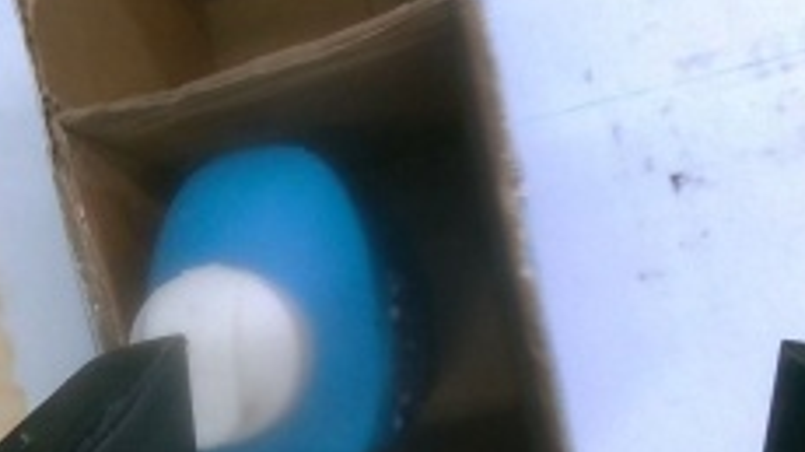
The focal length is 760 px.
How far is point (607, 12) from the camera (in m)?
0.32
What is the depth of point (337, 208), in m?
0.17
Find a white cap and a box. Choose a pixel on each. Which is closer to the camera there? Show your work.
White cap: at (218, 306), depth ≈ 13.4 cm
Box: at (239, 22), depth ≈ 33.0 cm
Comparison: 13.4 < 33.0
Closer to the camera: white cap
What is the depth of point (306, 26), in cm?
32.8
